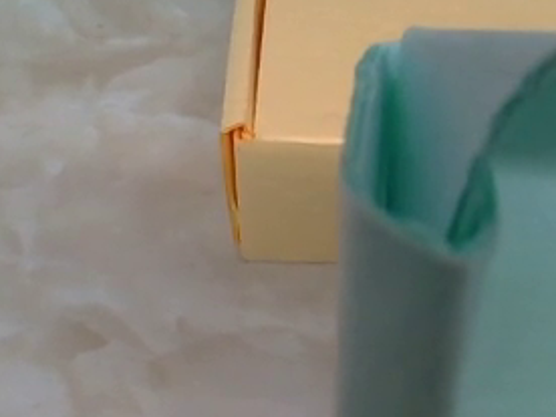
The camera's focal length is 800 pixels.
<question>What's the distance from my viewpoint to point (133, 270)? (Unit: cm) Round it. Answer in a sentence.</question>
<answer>The camera is separated from point (133, 270) by 20 cm.</answer>
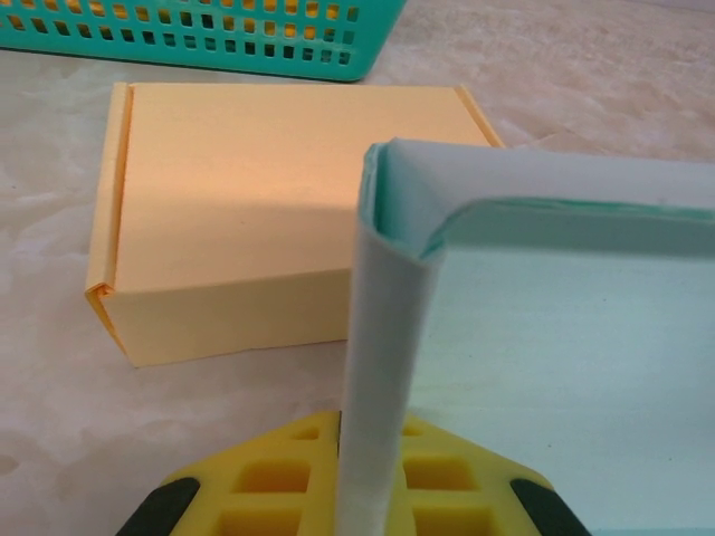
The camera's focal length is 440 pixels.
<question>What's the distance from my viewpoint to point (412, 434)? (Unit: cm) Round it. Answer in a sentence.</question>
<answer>The camera is separated from point (412, 434) by 8 cm.</answer>
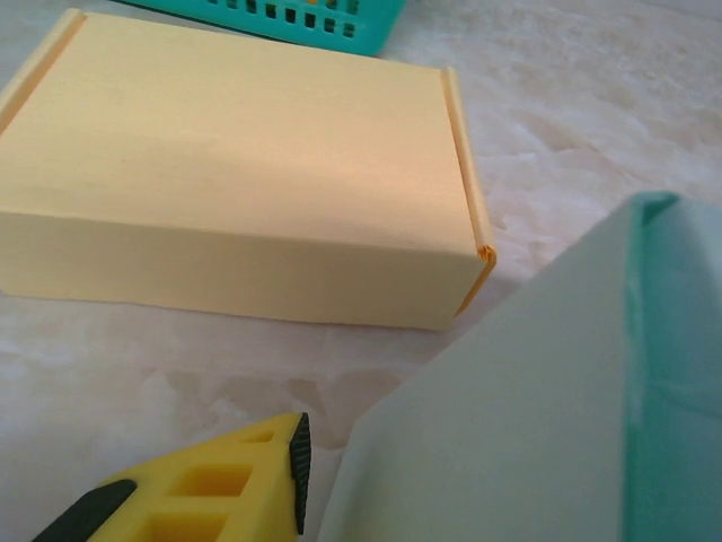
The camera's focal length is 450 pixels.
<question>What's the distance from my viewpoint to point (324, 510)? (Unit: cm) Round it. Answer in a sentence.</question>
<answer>The camera is separated from point (324, 510) by 12 cm.</answer>
